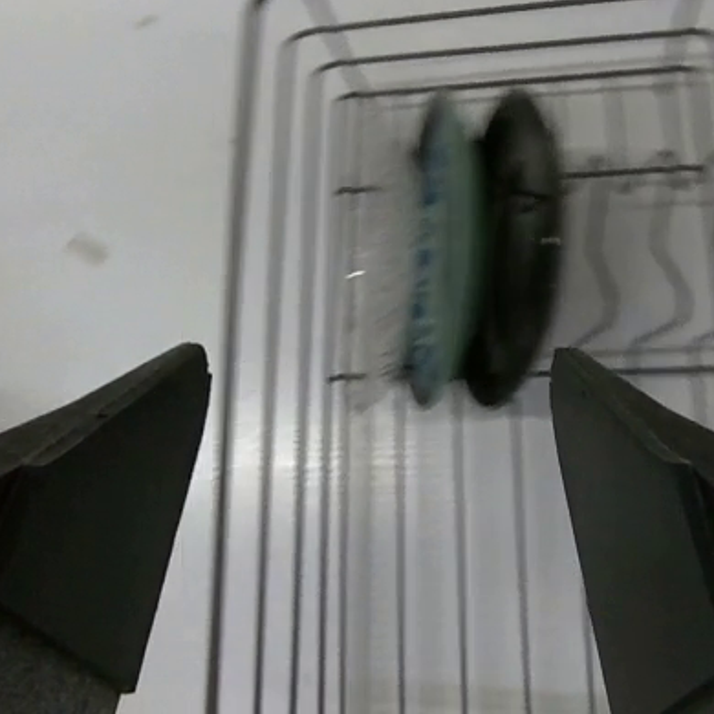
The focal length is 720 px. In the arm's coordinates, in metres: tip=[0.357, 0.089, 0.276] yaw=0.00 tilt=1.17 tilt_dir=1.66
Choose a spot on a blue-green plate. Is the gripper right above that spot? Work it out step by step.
Blue-green plate: pixel (443, 248)
Spot straight below the gripper: (493, 436)
Offset right in the image: about -0.006 m
Offset up in the image: about 0.067 m
Image right, in the arm's axes = (cos(yaw), sin(yaw)) = (cos(0.00), sin(0.00)) = (1.000, 0.000)
Image up, in the arm's axes = (-sin(yaw), cos(yaw)) = (0.000, 1.000)
Move = offset right * image right + offset up * image up = -0.006 * (1.000, 0.000) + 0.067 * (0.000, 1.000) = (-0.006, 0.067) m
New position = tip + move = (0.357, 0.089) + (-0.006, 0.067) = (0.351, 0.156) m
Distance to move = sqrt((-0.006)^2 + 0.067^2) = 0.067 m
Lined up (within 0.02 m)? 0.067 >= 0.02, so no
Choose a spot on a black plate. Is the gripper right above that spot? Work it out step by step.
Black plate: pixel (520, 248)
Spot straight below the gripper: (493, 436)
Offset right in the image: about 0.024 m
Offset up in the image: about 0.066 m
Image right, in the arm's axes = (cos(yaw), sin(yaw)) = (cos(0.00), sin(0.00)) = (1.000, 0.000)
Image up, in the arm's axes = (-sin(yaw), cos(yaw)) = (0.000, 1.000)
Move = offset right * image right + offset up * image up = 0.024 * (1.000, 0.000) + 0.066 * (0.000, 1.000) = (0.024, 0.066) m
New position = tip + move = (0.357, 0.089) + (0.024, 0.066) = (0.381, 0.155) m
Distance to move = sqrt(0.024^2 + 0.066^2) = 0.070 m
Lined up (within 0.02 m)? 0.070 >= 0.02, so no
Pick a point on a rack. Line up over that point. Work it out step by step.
Rack: pixel (238, 202)
Spot straight below the gripper: (493, 436)
Offset right in the image: about -0.153 m
Offset up in the image: about 0.142 m
Image right, in the arm's axes = (cos(yaw), sin(yaw)) = (cos(0.00), sin(0.00)) = (1.000, 0.000)
Image up, in the arm's axes = (-sin(yaw), cos(yaw)) = (0.000, 1.000)
Move = offset right * image right + offset up * image up = -0.153 * (1.000, 0.000) + 0.142 * (0.000, 1.000) = (-0.153, 0.142) m
New position = tip + move = (0.357, 0.089) + (-0.153, 0.142) = (0.204, 0.231) m
Distance to move = sqrt((-0.153)^2 + 0.142^2) = 0.209 m
Lined up already (within 0.02 m)? 0.209 >= 0.02, so no
